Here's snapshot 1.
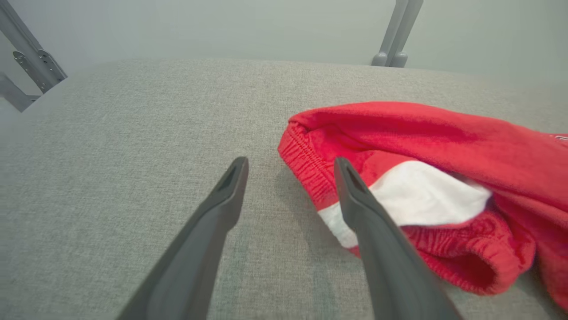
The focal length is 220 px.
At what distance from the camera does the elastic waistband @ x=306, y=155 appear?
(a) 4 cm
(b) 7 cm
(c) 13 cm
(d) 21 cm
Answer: (c)
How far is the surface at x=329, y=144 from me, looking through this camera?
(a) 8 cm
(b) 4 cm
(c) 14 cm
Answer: (c)
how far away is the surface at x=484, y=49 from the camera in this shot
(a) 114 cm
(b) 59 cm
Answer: (b)
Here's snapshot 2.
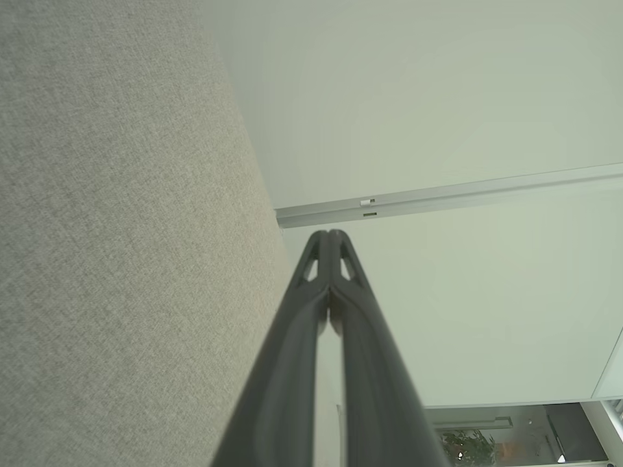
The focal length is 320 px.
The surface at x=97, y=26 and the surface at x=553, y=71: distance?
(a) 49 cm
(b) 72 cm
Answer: (b)
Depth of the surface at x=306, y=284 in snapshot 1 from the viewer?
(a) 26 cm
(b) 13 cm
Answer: (b)
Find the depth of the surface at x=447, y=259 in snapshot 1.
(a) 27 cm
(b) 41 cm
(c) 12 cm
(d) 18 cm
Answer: (c)
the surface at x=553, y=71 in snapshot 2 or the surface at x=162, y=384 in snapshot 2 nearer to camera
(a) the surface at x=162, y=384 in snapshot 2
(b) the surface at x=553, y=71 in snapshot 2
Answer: (a)
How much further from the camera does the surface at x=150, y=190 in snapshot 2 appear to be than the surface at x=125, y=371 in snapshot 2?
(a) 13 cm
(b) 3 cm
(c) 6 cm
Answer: (b)
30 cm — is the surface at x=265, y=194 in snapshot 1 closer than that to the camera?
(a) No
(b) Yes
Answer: (b)
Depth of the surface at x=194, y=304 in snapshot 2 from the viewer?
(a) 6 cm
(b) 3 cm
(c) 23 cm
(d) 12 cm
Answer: (c)
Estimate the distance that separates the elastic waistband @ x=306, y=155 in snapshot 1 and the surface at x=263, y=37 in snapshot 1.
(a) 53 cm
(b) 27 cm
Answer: (a)
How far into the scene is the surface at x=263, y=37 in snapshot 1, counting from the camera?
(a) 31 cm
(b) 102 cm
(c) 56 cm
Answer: (c)
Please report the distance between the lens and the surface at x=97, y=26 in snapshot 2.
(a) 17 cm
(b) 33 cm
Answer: (a)
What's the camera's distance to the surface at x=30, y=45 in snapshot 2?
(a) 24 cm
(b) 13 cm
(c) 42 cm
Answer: (b)
